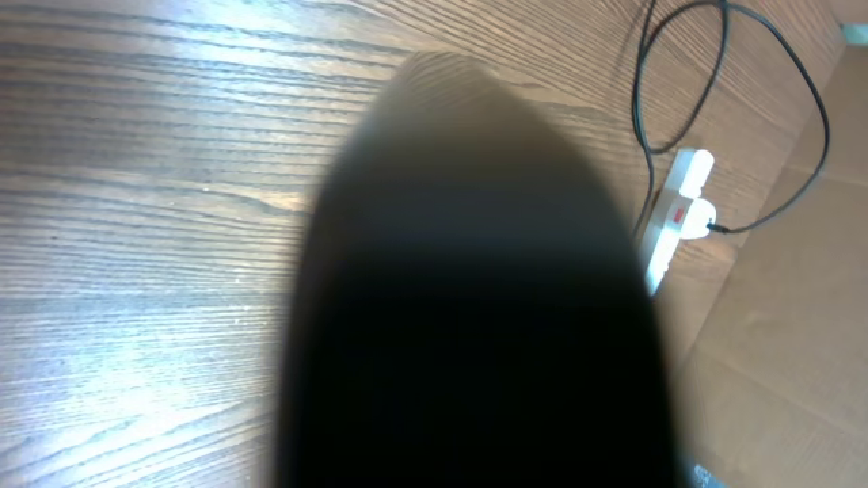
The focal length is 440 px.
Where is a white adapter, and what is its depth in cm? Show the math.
Pixel: (685, 212)
Edge pixels: (649, 291), (710, 155)
Size in pixels = sqrt((710 - 649)**2 + (291 - 155)**2) = 149 px
Actual size ~ 19.5 cm
Depth = focal length * actual size / size in pixels = 440 * 19.5 / 149 = 57.6 cm
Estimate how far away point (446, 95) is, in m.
0.324
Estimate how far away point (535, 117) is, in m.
0.385
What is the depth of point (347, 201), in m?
0.311
